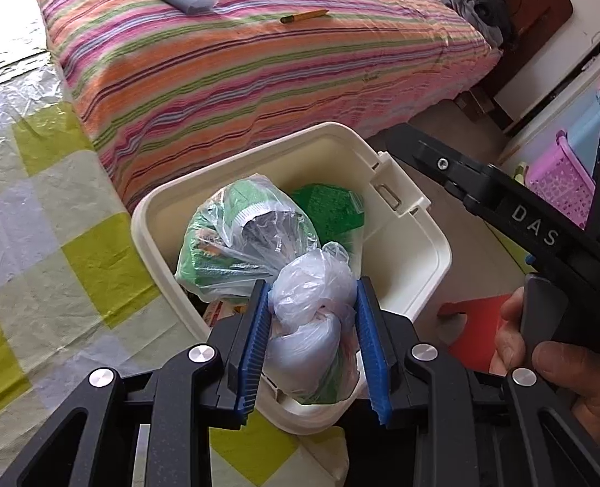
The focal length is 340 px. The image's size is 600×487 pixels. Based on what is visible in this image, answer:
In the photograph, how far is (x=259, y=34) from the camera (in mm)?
331

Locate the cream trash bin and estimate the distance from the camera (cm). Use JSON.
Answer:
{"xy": [423, 256], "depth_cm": 29.0}

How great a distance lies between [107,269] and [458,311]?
891 mm

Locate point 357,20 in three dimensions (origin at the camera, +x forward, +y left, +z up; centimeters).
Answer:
(47.8, -9.8, 38.0)

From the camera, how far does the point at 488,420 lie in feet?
0.208

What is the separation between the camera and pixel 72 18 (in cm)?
23.9

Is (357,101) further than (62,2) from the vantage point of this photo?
Yes

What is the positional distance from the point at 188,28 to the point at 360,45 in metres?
0.313

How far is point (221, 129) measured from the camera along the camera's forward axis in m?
0.388

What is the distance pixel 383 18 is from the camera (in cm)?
54.4

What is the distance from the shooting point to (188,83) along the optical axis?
291 millimetres

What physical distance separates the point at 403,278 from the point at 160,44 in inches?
12.64

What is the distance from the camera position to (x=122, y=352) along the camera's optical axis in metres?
0.150

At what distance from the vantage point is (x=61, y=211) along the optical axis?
16.4 cm

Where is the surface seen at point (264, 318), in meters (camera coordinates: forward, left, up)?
(0.106, 0.011, -0.024)

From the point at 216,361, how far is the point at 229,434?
0.105 meters

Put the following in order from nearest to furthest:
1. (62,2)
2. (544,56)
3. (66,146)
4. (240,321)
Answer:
1. (240,321)
2. (66,146)
3. (62,2)
4. (544,56)

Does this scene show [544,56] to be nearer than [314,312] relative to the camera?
No

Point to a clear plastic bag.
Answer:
(254, 239)
